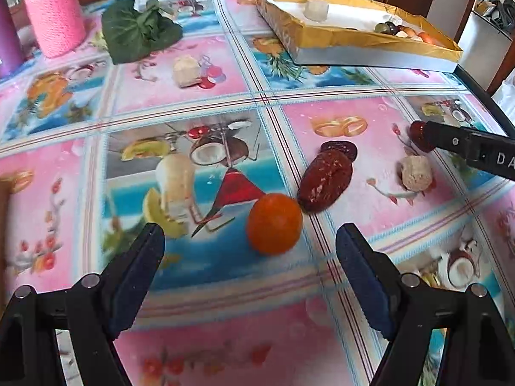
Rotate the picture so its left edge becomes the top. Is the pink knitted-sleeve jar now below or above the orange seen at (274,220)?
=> above
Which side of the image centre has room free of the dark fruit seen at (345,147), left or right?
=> left
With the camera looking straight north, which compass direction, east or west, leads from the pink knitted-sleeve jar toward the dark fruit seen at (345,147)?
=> east
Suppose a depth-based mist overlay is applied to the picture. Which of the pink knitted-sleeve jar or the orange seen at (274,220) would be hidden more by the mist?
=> the pink knitted-sleeve jar
